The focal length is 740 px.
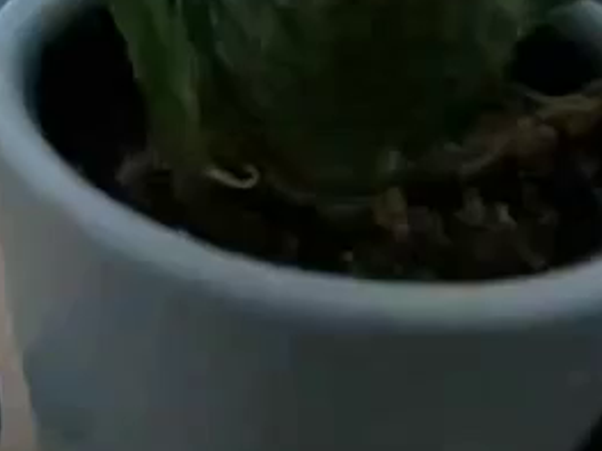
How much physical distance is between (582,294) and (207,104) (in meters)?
0.04

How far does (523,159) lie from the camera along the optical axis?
0.253 ft

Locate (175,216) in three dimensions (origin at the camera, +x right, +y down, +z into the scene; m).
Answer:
(-0.013, -0.001, 0.076)

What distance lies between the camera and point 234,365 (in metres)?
0.06

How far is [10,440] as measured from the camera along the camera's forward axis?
0.394ft

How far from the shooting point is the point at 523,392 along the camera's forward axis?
6.4cm

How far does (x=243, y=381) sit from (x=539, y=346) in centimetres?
2.3

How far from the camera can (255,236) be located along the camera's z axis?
0.07m

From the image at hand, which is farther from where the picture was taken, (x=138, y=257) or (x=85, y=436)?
(x=85, y=436)

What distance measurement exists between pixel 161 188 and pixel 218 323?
25 millimetres

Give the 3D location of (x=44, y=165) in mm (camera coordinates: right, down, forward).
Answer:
(-22, -5, 60)

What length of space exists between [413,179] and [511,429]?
0.03 m

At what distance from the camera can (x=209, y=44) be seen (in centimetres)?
7.0

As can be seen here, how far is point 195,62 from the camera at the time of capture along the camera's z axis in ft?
0.23

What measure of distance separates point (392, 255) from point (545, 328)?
0.066 ft

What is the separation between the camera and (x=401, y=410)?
0.202 ft

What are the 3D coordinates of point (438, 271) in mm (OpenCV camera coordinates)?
(13, 5, 76)

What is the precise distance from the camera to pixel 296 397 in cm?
6.0
